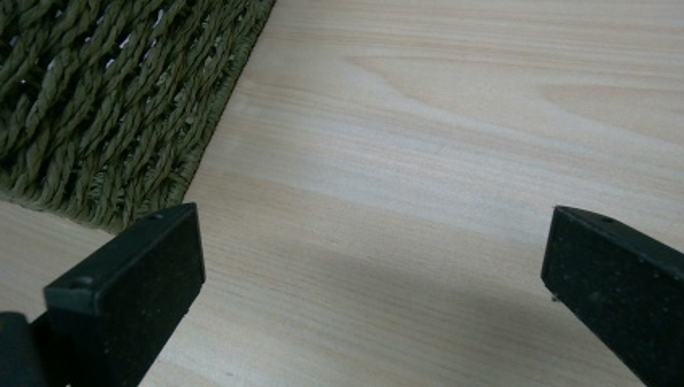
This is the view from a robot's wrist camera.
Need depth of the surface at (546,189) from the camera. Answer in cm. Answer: 12.9
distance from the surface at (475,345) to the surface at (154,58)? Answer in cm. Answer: 15.4
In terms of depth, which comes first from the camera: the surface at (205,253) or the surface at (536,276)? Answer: surface at (536,276)
